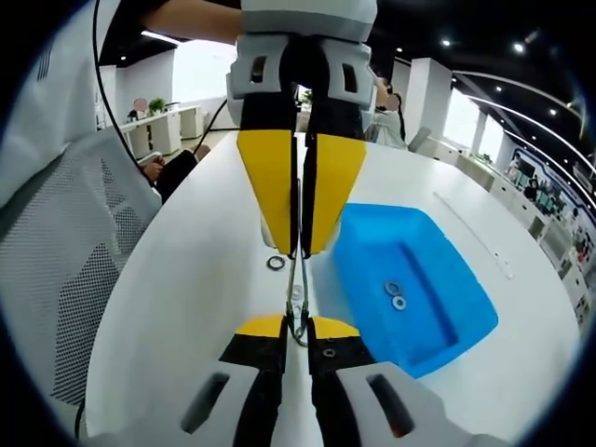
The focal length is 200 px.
1. I need the actual distance from the spot at pixel (335, 79) to the spot at pixel (425, 128), not the on-screen one.
(1) 267 inches
(2) 156 inches
(3) 91 inches
(3) 91 inches
2. Give me the depth of the spot at pixel (230, 159).
(1) 9 inches
(2) 16 inches
(3) 31 inches
(4) 5 inches
(2) 16 inches
3. What's the straight distance from the spot at pixel (419, 131) over to the spot at pixel (230, 159)?
(1) 84 inches
(2) 266 inches
(3) 47 inches
(4) 149 inches
(1) 84 inches
4. In this picture, how far from the camera is the spot at pixel (419, 131)?
(1) 66 inches
(2) 120 inches
(1) 66 inches
5. how far is it the spot at pixel (176, 193) to the spot at pixel (261, 250)
(1) 8 inches
(2) 2 inches
(3) 4 inches
(1) 8 inches
